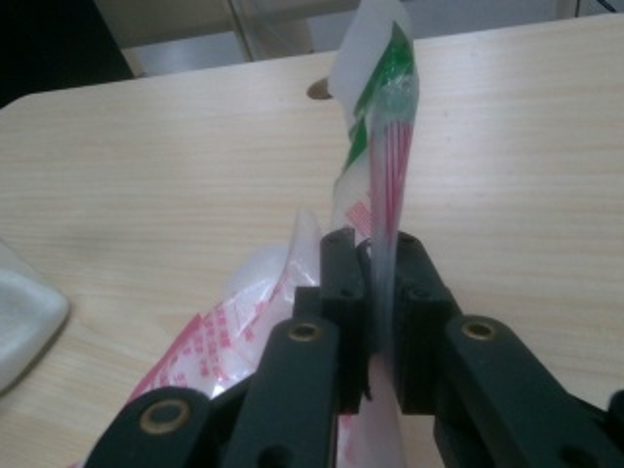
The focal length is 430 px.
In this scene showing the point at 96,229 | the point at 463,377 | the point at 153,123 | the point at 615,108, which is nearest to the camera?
the point at 463,377

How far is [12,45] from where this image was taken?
39.71 inches

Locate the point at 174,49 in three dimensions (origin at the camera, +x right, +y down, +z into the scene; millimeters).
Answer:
(-794, -1070, 2477)

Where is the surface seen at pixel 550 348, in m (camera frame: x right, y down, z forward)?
(0.098, 0.047, 0.169)

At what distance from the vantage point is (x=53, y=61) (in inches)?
43.95

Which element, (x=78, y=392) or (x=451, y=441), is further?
(x=78, y=392)

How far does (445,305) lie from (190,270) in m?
0.22

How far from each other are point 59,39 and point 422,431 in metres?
1.35

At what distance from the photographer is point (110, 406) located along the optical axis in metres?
0.21

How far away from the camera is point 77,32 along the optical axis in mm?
1198

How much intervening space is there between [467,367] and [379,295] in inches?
1.02

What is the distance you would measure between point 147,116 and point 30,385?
31.7 centimetres

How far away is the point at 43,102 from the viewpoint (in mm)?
620

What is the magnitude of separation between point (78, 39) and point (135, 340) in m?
1.27

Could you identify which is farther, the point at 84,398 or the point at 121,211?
the point at 121,211

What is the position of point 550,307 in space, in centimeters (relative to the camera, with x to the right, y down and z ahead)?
(10.5, 3.2, 18.1)

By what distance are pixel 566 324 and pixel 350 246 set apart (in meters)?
0.13

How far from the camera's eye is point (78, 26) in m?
1.20

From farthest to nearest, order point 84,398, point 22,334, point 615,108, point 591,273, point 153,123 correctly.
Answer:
point 153,123 → point 615,108 → point 22,334 → point 84,398 → point 591,273

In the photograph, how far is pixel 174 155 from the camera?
0.38 meters

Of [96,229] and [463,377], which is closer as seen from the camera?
[463,377]

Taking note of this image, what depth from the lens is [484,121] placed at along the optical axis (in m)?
0.29

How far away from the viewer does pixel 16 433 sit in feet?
0.70
